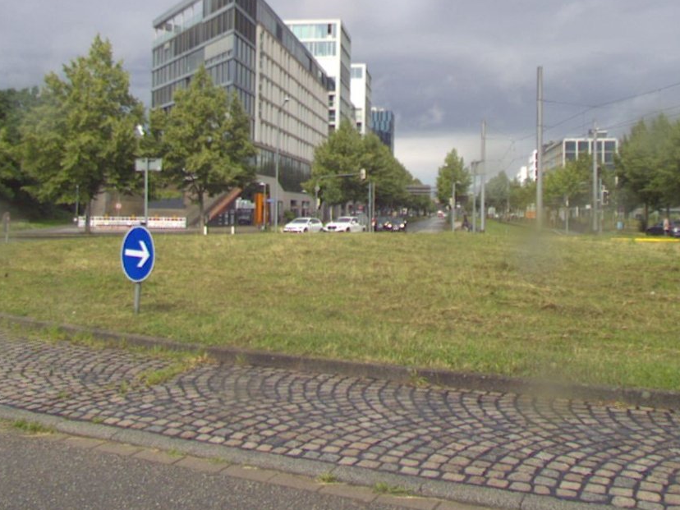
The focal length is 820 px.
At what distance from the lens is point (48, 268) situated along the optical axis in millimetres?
15005

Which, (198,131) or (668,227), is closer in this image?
(668,227)

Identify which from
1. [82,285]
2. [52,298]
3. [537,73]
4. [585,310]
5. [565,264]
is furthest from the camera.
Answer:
[537,73]

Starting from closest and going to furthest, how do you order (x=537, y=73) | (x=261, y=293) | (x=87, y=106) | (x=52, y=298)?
(x=52, y=298)
(x=261, y=293)
(x=537, y=73)
(x=87, y=106)

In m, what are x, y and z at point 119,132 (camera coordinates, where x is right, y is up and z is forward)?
(-14.37, 7.73, 52.64)

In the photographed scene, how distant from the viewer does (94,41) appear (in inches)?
2216

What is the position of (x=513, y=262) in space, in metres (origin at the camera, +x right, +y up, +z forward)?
(3.49, -0.12, 16.64)

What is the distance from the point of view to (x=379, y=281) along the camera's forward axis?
40.3 ft

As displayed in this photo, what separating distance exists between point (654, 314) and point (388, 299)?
123 inches

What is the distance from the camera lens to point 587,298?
1058cm

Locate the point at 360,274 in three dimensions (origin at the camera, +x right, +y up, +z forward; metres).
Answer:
(0.34, -0.31, 14.04)

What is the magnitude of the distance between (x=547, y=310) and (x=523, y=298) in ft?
2.39

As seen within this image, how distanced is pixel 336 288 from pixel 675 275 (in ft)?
19.7

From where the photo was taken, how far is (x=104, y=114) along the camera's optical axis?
5444cm

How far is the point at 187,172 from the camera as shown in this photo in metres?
57.2

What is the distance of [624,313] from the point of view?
9252 millimetres

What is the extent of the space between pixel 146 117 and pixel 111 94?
322cm

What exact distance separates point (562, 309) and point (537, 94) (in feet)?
112

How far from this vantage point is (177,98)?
61110 millimetres

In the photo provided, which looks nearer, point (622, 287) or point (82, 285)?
point (622, 287)

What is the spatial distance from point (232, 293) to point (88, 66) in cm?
4966

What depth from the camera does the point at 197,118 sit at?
59836 mm
